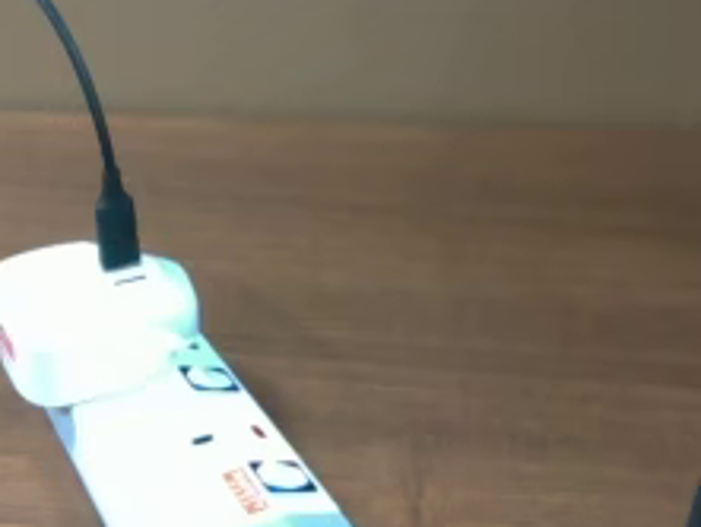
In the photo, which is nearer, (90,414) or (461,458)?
(90,414)

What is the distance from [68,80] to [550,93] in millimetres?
303

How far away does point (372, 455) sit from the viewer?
0.39 metres

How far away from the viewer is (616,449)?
0.41m

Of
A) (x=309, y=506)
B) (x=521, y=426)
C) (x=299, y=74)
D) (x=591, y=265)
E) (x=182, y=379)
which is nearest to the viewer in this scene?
(x=309, y=506)

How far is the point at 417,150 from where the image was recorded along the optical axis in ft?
2.02

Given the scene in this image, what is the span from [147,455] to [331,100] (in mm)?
360

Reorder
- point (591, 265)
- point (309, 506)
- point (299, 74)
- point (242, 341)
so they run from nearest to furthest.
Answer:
point (309, 506) < point (242, 341) < point (591, 265) < point (299, 74)

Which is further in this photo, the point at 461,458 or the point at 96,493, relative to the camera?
the point at 461,458

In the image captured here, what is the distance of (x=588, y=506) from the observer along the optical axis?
379 mm

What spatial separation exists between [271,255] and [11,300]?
0.543 feet

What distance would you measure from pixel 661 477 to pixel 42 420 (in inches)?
8.77

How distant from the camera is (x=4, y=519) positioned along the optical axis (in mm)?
339

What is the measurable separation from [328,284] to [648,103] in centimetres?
29.4

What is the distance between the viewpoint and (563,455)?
398mm

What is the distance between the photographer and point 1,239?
1.595 ft

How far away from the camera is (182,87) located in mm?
635

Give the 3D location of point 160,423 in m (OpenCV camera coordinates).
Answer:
(-0.065, 0.053, 0.348)

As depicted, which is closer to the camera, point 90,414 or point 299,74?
point 90,414

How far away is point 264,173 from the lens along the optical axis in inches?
22.65

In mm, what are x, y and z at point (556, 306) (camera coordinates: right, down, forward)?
(89, 17, 483)

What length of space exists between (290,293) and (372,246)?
0.203 ft

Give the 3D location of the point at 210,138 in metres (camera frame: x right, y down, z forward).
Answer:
(-0.084, -0.075, 0.607)
